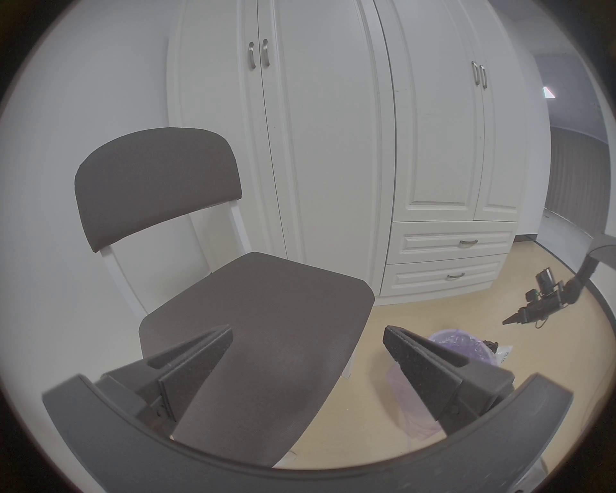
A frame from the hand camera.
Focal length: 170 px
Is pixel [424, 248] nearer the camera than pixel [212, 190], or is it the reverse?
Pixel [212, 190]
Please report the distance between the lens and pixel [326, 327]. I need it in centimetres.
23.1 cm
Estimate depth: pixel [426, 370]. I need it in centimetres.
4.7 cm
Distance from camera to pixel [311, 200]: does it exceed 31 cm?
Yes
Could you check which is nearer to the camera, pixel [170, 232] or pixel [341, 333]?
Pixel [341, 333]
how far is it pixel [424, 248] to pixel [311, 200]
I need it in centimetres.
49.9 cm
